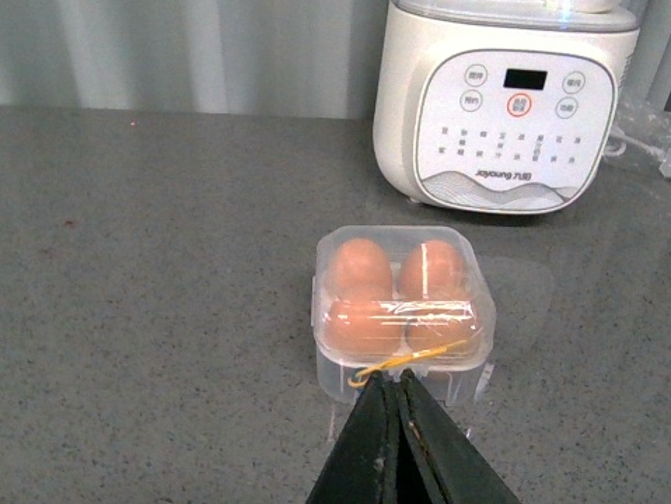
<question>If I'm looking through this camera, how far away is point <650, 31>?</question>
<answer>0.651 m</answer>
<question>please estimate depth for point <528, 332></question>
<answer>0.380 m</answer>
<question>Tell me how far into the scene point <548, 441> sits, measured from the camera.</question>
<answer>0.300 m</answer>
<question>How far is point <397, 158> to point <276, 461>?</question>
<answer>0.294 m</answer>
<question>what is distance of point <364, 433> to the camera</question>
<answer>0.079 m</answer>
